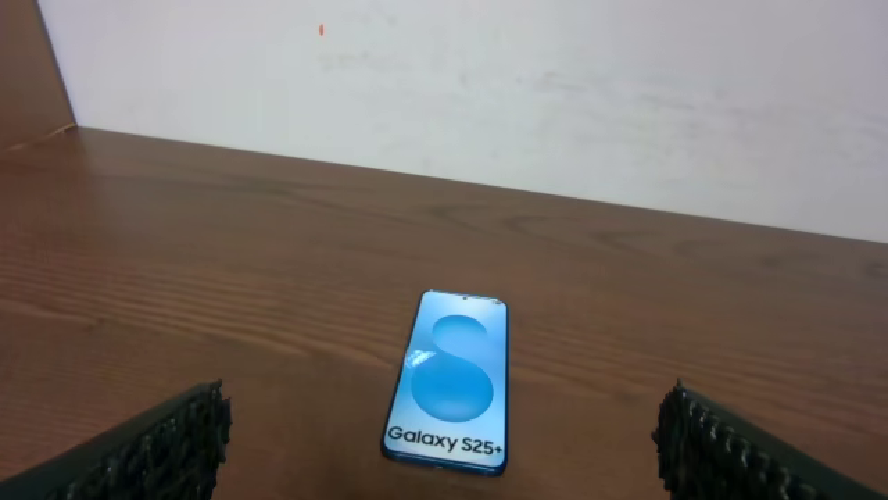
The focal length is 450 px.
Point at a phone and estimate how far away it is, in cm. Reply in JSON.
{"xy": [446, 431], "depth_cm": 27.2}
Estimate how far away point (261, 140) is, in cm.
61.2
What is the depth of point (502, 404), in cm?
29.5
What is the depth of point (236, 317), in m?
0.344
